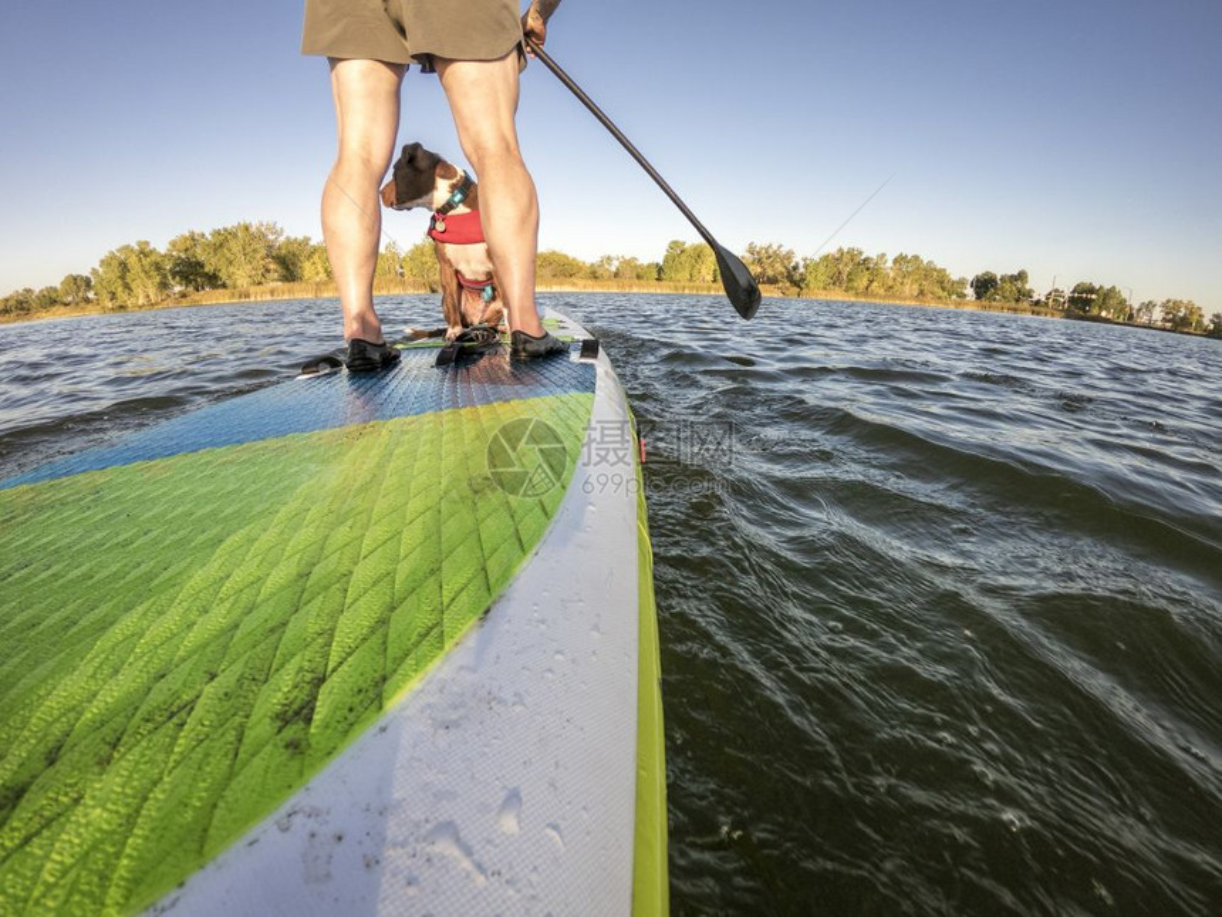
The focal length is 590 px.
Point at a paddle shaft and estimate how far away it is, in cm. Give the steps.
Location: (621, 140)
Endpoints: (527, 39), (719, 248)
Size in the image = √((719 − 527)² + (248 − 39)²) = 284 px
Real size ≈ 63.3 cm
Depth = focal length × real size ÷ size in the image = 590 × 63.3 ÷ 284 = 131.5 cm
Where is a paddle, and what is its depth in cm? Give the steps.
Location: (725, 259)
Endpoints: (532, 40), (759, 304)
Size in the image = √((759 − 532)² + (304 − 40)²) = 348 px
Real size ≈ 74.7 cm
Depth = focal length × real size ÷ size in the image = 590 × 74.7 ÷ 348 = 126.6 cm
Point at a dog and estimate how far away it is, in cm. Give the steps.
Location: (449, 235)
Endpoints: (414, 144), (486, 324)
Size in the image = √((486 − 414)² + (324 − 144)²) = 194 px
Real size ≈ 51.3 cm
Depth = focal length × real size ÷ size in the image = 590 × 51.3 ÷ 194 = 156.0 cm
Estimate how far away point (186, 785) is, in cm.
41.6
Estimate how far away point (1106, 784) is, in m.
0.602
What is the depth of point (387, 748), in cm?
43.2
